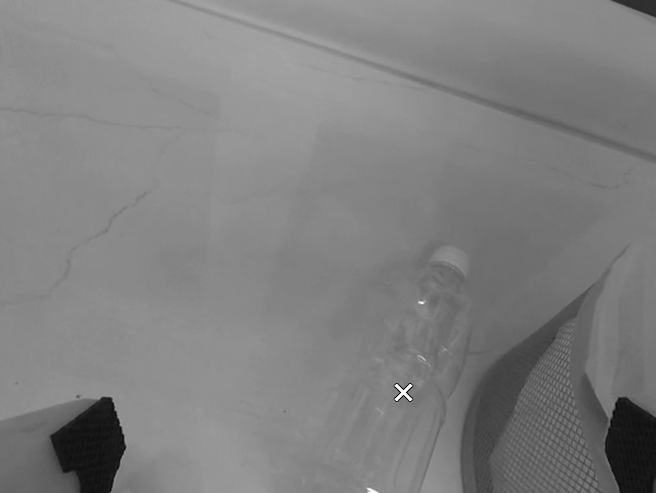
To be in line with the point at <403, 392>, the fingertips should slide 3.0 cm to the right.
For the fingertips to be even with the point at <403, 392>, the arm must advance 17.5 cm.
